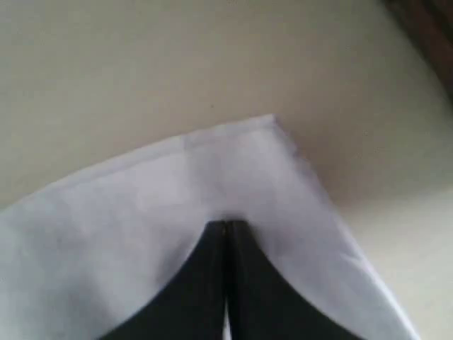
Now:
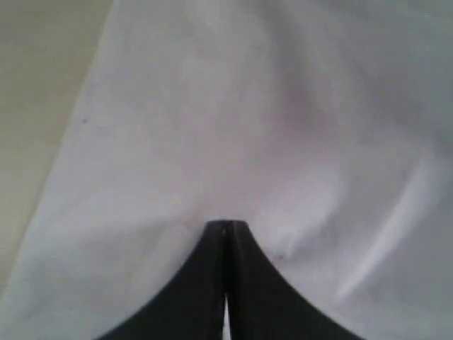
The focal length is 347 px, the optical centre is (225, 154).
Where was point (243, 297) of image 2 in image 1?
on the gripper
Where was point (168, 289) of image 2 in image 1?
on the gripper
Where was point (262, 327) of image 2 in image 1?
on the gripper
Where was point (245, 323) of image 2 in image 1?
on the gripper
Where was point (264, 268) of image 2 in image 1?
on the gripper
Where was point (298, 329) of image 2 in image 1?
on the gripper
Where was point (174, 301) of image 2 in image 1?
on the gripper
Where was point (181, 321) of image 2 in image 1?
on the gripper
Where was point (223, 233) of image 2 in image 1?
on the gripper
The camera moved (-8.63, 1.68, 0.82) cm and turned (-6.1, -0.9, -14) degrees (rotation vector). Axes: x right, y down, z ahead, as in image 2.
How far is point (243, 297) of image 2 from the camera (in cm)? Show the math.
Same point in image 1: it moves with the camera, so can't triangulate
Estimated depth ≈ 7.3 cm
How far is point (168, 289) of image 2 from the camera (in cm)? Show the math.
Same point in image 1: it moves with the camera, so can't triangulate
Estimated depth ≈ 7.6 cm
